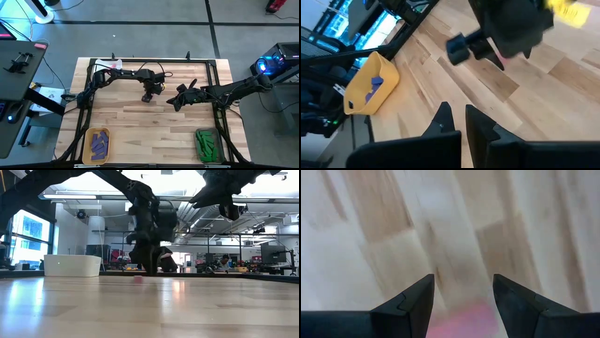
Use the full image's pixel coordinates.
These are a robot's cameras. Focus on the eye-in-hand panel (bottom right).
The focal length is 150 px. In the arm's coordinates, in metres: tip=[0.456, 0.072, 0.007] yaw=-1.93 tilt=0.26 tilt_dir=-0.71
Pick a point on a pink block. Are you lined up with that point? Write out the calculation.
Pink block: at (462, 320)
Spot straight below the gripper: (462, 276)
Gap right in the image ≈ 0.000 m
Gap up in the image ≈ -0.038 m
Image right, in the arm's axes = (cos(yaw), sin(yaw)) = (cos(-1.93), sin(-1.93)) = (-0.352, -0.936)
Image up, in the arm's axes = (-sin(yaw), cos(yaw)) = (0.936, -0.352)
Move = gap right × image right + gap up × image up = 0.000 × (-0.352, -0.936) + (-0.038) × (0.936, -0.352) = (-0.036, 0.013) m
Goal = tip + move = (0.456, 0.072) + (-0.036, 0.013) = (0.420, 0.085) m
Distance to move = √((-0.036)² + 0.013²) = 0.038 m
Lined up (within 0.02 m)? 0.038 ≥ 0.02, so no
